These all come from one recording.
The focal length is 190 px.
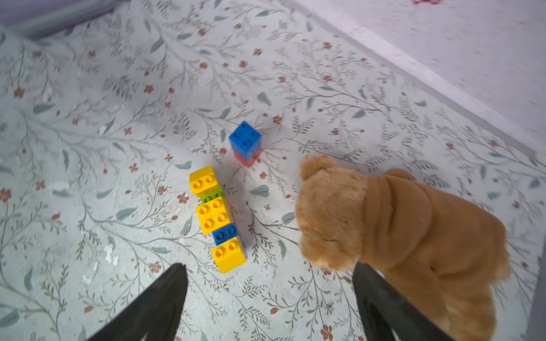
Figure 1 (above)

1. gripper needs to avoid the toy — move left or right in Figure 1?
left
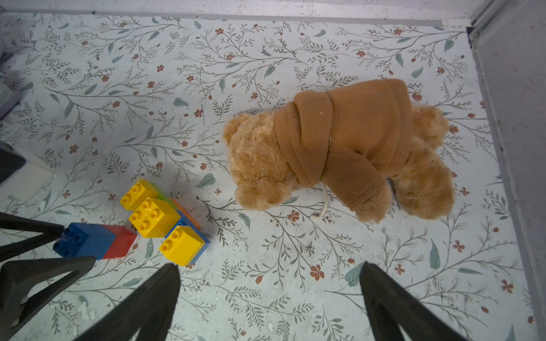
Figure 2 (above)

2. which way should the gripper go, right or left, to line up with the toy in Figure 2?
left
